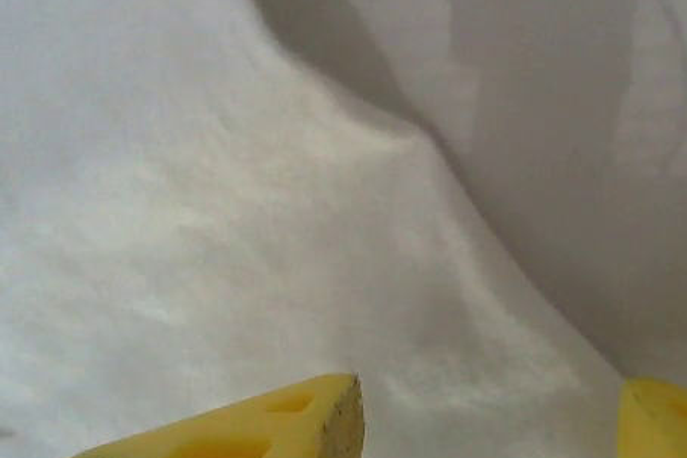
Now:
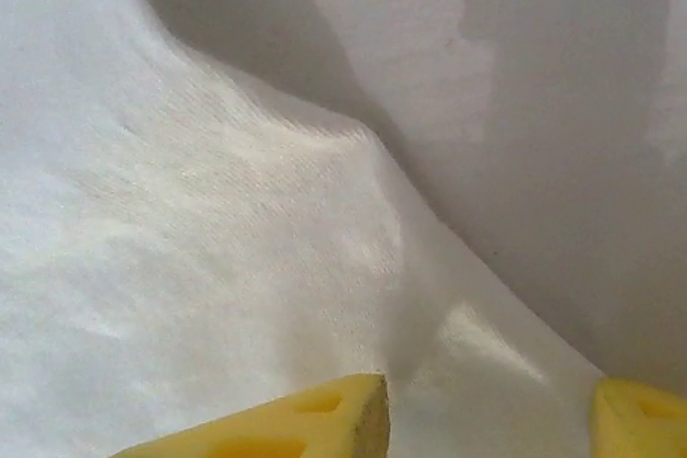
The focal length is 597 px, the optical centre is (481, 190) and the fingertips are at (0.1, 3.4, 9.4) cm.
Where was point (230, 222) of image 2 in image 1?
[290, 215]
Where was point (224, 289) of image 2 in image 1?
[278, 279]
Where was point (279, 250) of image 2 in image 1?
[331, 243]
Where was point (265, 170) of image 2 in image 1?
[330, 167]
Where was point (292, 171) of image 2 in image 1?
[354, 169]
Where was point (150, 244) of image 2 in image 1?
[217, 233]
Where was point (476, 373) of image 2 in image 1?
[504, 365]
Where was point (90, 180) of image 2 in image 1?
[178, 172]
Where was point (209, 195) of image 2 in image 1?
[277, 189]
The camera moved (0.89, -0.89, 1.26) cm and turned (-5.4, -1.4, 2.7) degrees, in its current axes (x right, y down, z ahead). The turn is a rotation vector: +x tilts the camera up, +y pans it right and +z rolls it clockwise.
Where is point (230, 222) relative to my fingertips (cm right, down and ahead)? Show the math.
Match in image 1: (290, 215)
Lens distortion: small
With the camera's turn undone = (290, 215) rotated by (5.4, 1.4, -2.7) degrees = (306, 167)
Disparity in x = 306 - 230 = 76 px
Pixels from centre = 306 - 481 = -175 px
Depth = (focal length * move right - pixels from centre * move ahead) / disparity = (597 * 0.89 - (-175) * 1.26) / 76 = (531.33 - (-220.5)) / 76 = 751.83 / 76 = 9.9 cm
Right of the camera = (x - centre x) * depth / focal length = (230 - 481) * 9.9 / 597 = -4.2 cm
Down from the camera = (y - centre y) * depth / focal length = (222 - 190) * 9.9 / 597 = 0.5 cm
Offset = (right, down, depth) - fingertips = (-4.2, 0.5, 9.9) - (0.1, 3.4, 9.4) = (-4.3, -2.9, 0.5) cm
Would closing now pinch that exact spot? no
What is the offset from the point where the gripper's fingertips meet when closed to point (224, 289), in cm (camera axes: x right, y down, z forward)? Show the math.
Match in image 1: (278, 279)
Lens distortion: small
With the camera's turn undone = (278, 279) rotated by (5.4, 1.4, -2.7) degrees = (299, 231)
Disparity in x = 299 - 224 = 75 px
Pixels from centre = 299 - 481 = -182 px
Depth = (focal length * move right - pixels from centre * move ahead) / disparity = (597 * 0.89 - (-182) * 1.26) / 75 = (531.33 - (-229.32)) / 75 = 760.65 / 75 = 10.1 cm
Right of the camera = (x - centre x) * depth / focal length = (224 - 481) * 10.1 / 597 = -4.3 cm
Down from the camera = (y - centre y) * depth / focal length = (289 - 190) * 10.1 / 597 = 1.7 cm
Offset = (right, down, depth) - fingertips = (-4.3, 1.7, 10.1) - (0.1, 3.4, 9.4) = (-4.4, -1.7, 0.7) cm
Would closing now pinch that exact spot? maybe
